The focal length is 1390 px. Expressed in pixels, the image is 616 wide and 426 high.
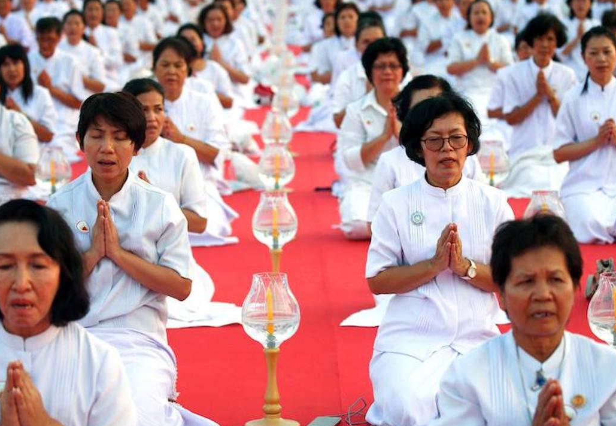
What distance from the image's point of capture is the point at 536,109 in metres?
9.09

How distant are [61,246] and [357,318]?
310 centimetres

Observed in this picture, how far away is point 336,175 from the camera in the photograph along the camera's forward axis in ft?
32.7

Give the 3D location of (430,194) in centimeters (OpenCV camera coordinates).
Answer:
(40, -6, 458)

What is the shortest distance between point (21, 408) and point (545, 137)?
6562 mm

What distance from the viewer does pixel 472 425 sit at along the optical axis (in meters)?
3.12

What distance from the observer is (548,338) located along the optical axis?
3100 millimetres

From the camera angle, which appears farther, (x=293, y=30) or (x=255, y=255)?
(x=293, y=30)

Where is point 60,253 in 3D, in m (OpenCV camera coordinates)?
(-0.55, 0.09, 3.08)

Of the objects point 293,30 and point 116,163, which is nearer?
point 116,163

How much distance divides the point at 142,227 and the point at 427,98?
1047mm

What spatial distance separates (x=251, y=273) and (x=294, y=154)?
388 cm

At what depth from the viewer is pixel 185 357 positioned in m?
5.58

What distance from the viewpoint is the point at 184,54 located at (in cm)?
741

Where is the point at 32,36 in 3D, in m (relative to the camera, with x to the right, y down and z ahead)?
(-3.01, -1.93, 15.09)

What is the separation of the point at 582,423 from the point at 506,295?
328 mm

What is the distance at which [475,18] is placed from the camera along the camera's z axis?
1153 centimetres

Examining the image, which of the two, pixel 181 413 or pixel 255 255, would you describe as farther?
pixel 255 255

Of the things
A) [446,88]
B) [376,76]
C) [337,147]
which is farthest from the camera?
[337,147]

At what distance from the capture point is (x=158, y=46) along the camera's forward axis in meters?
7.28

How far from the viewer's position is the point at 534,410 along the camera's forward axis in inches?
121

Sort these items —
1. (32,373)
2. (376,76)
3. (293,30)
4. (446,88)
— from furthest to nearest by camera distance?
(293,30) > (376,76) > (446,88) > (32,373)

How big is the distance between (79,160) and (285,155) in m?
3.89
